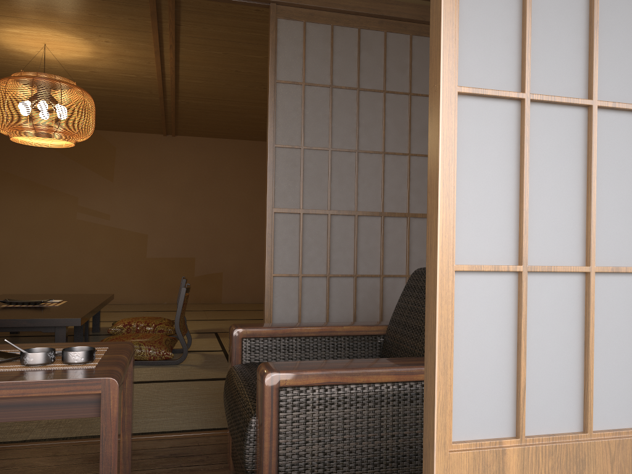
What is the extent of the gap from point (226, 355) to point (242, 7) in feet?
8.34

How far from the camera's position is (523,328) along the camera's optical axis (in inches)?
35.6

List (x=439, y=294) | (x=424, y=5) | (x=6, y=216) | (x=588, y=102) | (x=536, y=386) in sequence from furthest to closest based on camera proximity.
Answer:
(x=6, y=216)
(x=536, y=386)
(x=424, y=5)
(x=588, y=102)
(x=439, y=294)

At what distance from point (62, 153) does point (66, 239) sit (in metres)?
1.22

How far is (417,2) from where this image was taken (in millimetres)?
2716

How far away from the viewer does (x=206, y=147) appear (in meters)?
8.23

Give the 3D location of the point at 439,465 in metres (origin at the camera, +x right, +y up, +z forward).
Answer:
(0.19, -0.34, 0.86)

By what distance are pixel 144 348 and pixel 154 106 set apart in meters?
3.66

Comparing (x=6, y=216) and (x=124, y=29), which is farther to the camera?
(x=6, y=216)

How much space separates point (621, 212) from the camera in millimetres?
3706

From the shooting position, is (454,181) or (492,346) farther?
(492,346)

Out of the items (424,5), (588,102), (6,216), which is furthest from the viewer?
(6,216)

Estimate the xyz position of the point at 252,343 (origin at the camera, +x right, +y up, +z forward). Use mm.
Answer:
(-238, -355, 2036)

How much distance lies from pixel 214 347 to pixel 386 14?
9.89ft

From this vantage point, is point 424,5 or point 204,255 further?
point 204,255

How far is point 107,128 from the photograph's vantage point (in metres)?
7.75

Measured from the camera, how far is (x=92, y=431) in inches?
95.7

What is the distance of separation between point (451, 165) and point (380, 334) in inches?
54.6

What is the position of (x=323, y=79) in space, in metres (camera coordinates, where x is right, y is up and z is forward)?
(0.05, 1.02, 3.30)

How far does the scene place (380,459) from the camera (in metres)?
1.36

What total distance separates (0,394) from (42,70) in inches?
190

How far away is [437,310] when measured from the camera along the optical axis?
857mm

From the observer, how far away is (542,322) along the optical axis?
3.55 meters
